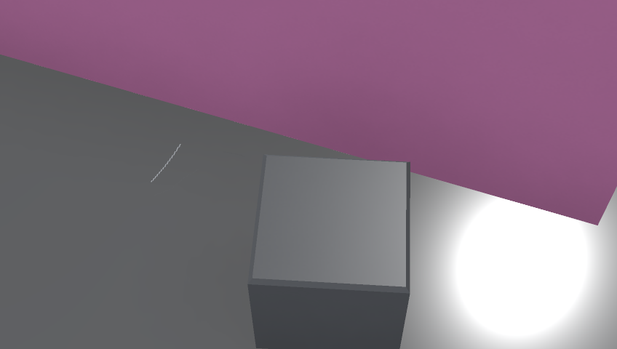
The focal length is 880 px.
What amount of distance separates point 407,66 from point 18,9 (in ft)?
0.415

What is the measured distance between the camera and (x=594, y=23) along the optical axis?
0.662ft

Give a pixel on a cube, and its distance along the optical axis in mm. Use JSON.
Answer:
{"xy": [330, 254], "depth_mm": 211}

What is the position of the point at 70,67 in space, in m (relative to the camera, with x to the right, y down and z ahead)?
(-0.079, -0.036, 0.292)

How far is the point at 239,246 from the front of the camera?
256 millimetres

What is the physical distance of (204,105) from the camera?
282 mm

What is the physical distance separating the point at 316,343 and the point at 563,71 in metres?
0.094

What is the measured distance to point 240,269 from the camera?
25.2 centimetres

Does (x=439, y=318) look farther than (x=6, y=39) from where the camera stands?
No

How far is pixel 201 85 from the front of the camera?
0.274 meters

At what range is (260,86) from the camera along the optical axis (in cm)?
26.4

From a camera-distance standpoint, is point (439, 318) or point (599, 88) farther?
point (439, 318)

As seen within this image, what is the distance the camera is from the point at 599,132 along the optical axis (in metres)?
0.229

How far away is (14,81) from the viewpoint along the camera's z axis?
29.4cm

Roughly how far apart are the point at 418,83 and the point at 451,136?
22mm

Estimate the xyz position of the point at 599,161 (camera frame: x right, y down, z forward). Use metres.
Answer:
(0.078, -0.003, 0.238)

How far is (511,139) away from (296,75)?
63 mm

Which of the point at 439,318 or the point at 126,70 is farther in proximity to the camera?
the point at 126,70
